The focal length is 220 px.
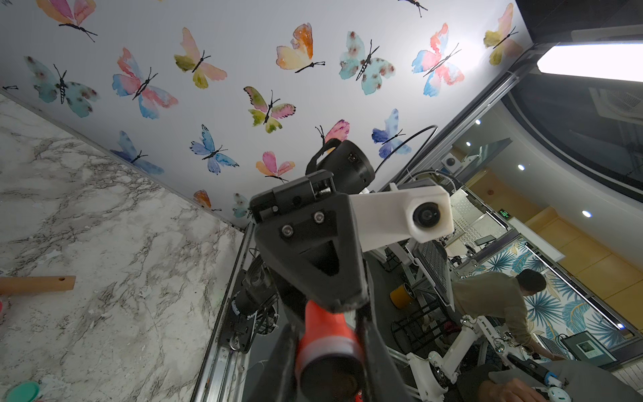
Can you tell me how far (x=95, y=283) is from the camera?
416 millimetres

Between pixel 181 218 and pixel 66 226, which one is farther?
pixel 181 218

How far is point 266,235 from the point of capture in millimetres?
137

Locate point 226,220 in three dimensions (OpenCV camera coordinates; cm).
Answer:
(-36.3, 5.5, 83.7)

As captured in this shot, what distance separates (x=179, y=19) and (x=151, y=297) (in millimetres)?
587

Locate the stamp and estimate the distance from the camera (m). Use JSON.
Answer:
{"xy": [327, 333], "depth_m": 0.084}

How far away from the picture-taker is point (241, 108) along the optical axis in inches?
25.11

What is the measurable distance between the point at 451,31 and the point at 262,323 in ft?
2.745

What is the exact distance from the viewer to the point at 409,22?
556mm

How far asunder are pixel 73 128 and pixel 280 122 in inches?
22.53

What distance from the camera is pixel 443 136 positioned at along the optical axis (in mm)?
694

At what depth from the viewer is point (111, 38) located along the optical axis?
1.749 ft

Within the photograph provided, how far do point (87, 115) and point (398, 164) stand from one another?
3.002ft

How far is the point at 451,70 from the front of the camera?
0.618 meters

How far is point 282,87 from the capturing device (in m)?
0.617

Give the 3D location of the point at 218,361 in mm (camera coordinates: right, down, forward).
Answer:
(-224, 307, 473)

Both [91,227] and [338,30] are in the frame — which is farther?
[338,30]

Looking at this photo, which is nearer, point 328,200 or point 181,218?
point 328,200
